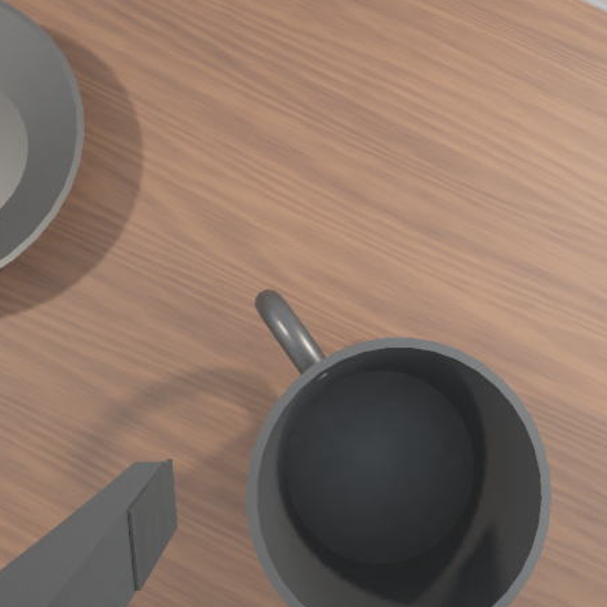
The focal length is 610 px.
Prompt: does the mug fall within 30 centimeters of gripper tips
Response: yep

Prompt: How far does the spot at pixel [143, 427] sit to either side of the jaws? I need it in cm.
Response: 10.7 centimeters to the left

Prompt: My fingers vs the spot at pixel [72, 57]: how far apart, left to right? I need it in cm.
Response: 15.0 centimeters to the left

